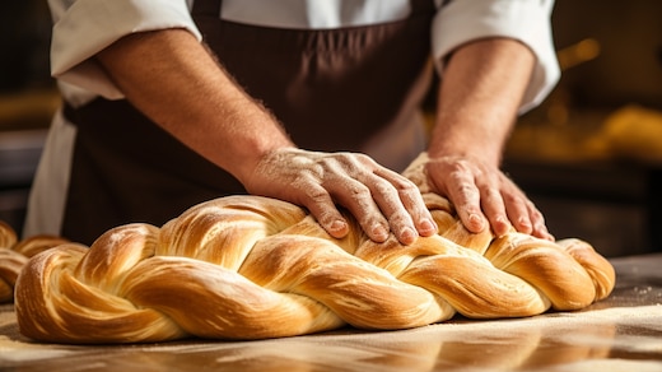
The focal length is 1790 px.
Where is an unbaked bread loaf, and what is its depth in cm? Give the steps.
Position in the image: (290, 275)
Edge pixels: (21, 286), (611, 270)
Span in pixels = √((611 - 21)² + (286 - 270)²) = 590 px
Real span ≈ 55.0 cm
Depth = focal length × real span / span in pixels = 1790 × 55.0 / 590 = 166.9 cm
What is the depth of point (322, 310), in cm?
167.2
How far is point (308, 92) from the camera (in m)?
2.235
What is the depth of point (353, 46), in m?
2.235
